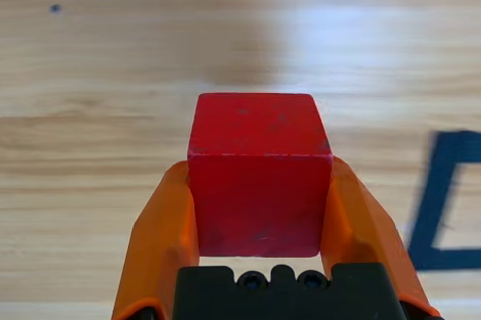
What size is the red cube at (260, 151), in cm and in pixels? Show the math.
Actual size ≈ 5.3 cm
Edge pixels: (260, 94), (260, 256)
Size in the image = 256 - 94 = 162 px
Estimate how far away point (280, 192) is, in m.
0.116
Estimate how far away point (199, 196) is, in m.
0.118
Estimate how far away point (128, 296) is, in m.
0.086
